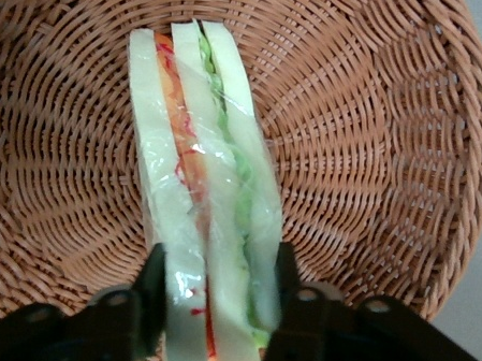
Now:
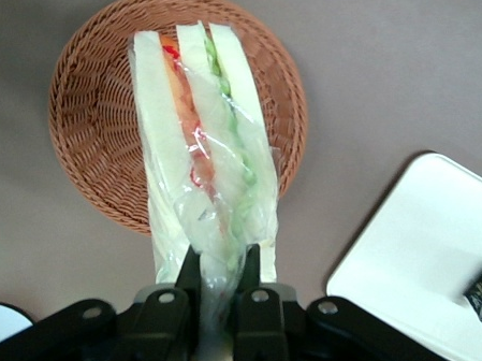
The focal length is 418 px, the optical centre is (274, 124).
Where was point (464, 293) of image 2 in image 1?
out of view
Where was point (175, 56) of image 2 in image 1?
moved
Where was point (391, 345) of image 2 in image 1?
on the gripper
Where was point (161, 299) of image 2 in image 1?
on the gripper
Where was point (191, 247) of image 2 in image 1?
moved
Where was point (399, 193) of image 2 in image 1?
out of view
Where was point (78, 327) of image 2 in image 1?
on the gripper
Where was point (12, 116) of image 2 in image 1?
out of view
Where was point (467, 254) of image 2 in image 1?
out of view
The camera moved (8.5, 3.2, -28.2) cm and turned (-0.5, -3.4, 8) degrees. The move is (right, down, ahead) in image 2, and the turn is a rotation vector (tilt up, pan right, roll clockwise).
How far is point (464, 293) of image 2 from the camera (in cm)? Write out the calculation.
Match in image 1: out of view, so can't triangulate
Depth ≈ 61.6 cm
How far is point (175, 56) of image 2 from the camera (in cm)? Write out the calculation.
Match in image 1: it moved, so can't triangulate
Depth ≈ 16.3 cm
